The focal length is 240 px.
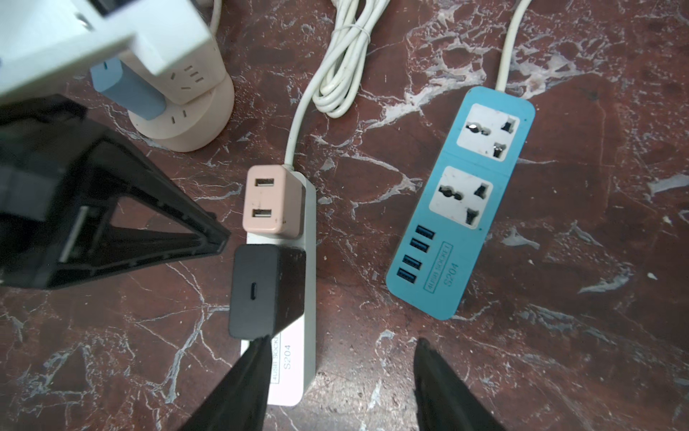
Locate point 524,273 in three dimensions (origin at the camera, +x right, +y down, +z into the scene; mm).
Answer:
(141, 43, 183)

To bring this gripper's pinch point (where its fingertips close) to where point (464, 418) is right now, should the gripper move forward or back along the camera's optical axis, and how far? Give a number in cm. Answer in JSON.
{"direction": "back", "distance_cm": 3.6}

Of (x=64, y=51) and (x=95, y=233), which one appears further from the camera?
(x=95, y=233)

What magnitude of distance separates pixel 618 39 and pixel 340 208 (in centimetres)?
26.6

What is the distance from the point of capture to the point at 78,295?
0.25 metres

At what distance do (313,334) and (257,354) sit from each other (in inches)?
4.86

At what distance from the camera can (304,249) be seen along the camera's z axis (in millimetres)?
184

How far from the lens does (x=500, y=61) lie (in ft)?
0.70

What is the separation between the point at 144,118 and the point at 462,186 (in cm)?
28.9

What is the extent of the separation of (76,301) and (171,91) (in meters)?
0.22

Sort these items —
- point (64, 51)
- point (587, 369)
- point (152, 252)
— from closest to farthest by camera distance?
point (64, 51) < point (152, 252) < point (587, 369)

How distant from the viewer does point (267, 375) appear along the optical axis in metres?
0.09

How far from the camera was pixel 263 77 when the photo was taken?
25.6cm

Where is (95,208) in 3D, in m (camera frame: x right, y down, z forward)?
(-0.110, -0.001, 0.109)

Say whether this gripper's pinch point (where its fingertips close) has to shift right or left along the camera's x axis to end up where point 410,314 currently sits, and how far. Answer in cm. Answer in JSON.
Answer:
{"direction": "right", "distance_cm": 5.7}

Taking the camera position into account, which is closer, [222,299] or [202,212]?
[202,212]

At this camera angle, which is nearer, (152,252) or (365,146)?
(152,252)

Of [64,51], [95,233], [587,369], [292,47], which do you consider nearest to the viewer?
[64,51]

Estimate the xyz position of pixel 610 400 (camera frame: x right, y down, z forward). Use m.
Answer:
(0.182, 0.117, 0.161)

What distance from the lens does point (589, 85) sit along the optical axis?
0.20 m

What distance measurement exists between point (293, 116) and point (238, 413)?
0.22 meters

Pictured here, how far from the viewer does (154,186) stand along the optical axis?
0.400 feet

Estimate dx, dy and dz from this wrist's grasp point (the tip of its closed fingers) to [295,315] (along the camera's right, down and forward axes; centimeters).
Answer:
(-2.9, 1.3, 6.5)

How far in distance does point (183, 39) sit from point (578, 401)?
0.30 m

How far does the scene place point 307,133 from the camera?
0.771 ft

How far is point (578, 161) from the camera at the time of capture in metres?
0.19

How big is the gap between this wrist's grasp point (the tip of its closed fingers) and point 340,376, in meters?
0.12
